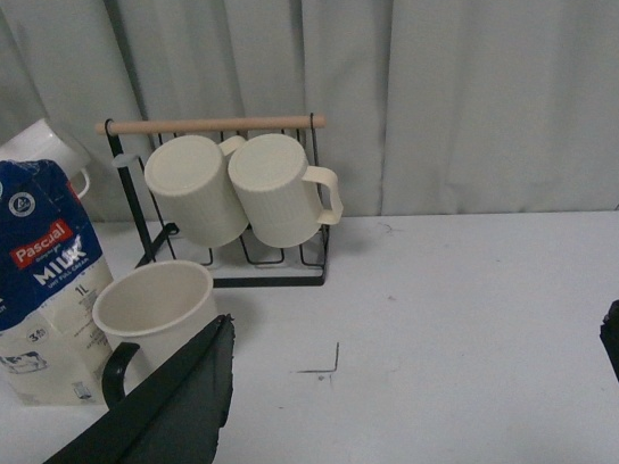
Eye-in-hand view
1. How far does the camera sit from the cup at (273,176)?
Around 41.6 cm.
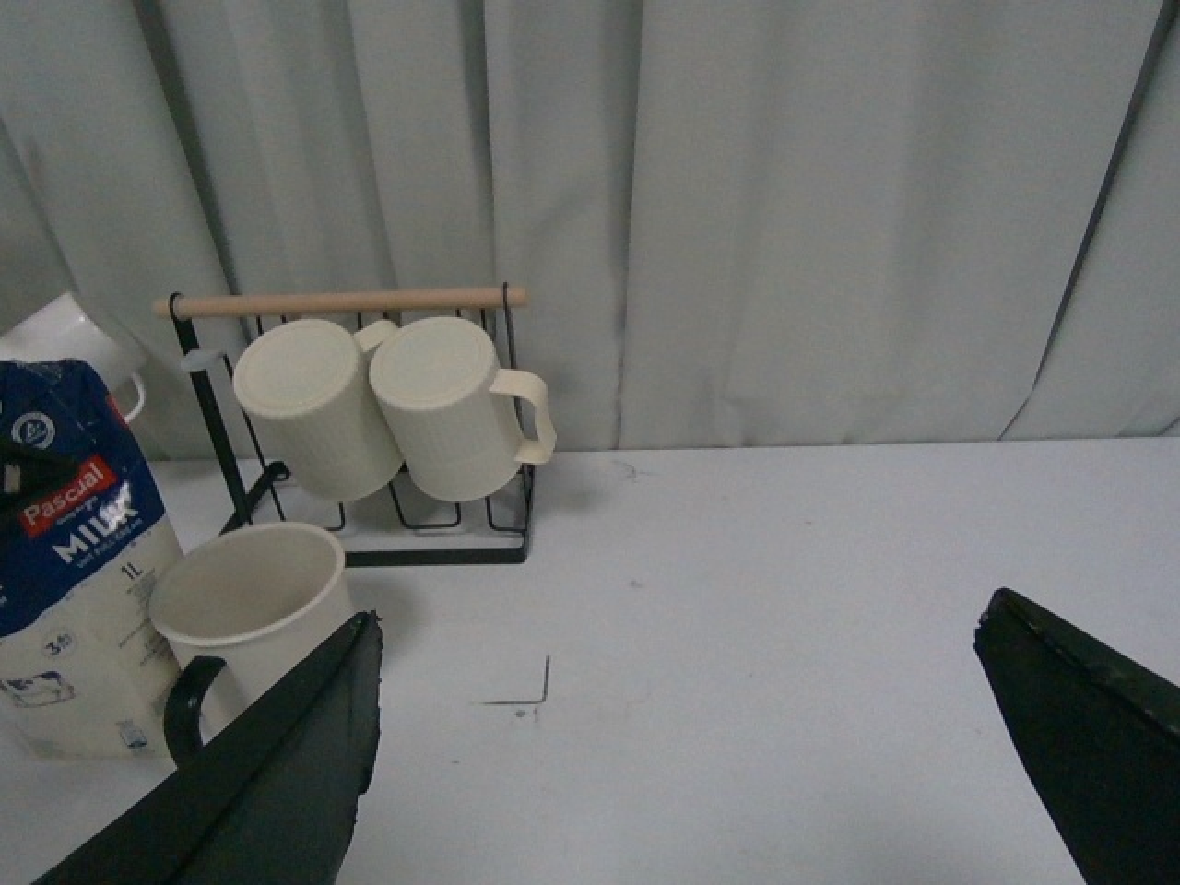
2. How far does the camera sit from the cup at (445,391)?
Around 41.3 cm.
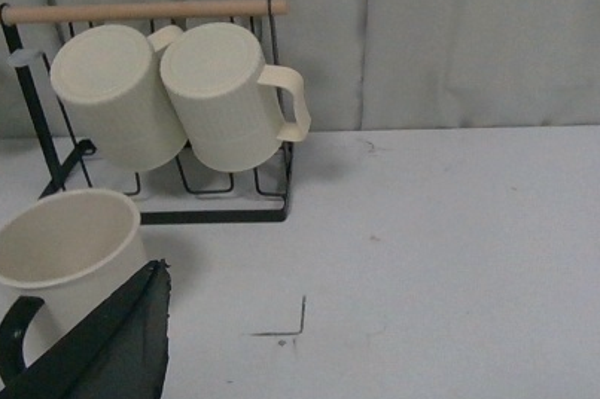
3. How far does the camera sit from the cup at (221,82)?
Around 41.4 cm.
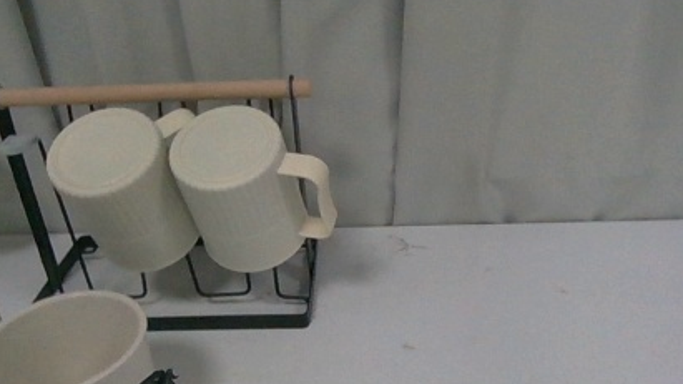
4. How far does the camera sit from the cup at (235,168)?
Around 41.6 cm.
